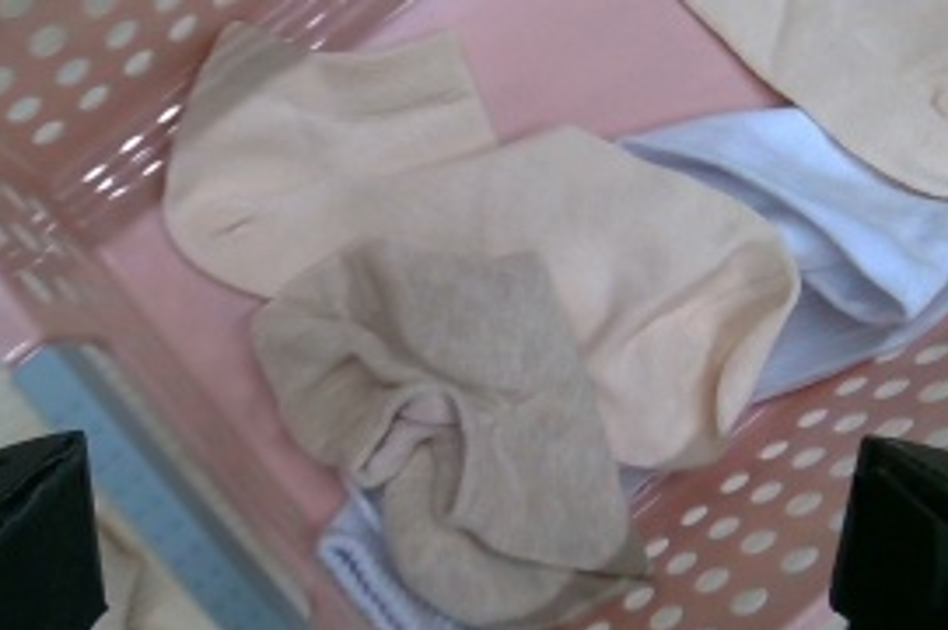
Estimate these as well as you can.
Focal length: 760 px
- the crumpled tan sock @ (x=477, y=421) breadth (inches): 2.8
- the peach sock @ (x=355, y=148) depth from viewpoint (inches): 8.7
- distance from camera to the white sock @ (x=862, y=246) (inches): 7.9
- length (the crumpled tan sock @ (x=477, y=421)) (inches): 4.5
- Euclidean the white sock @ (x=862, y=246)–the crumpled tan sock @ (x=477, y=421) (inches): 4.4
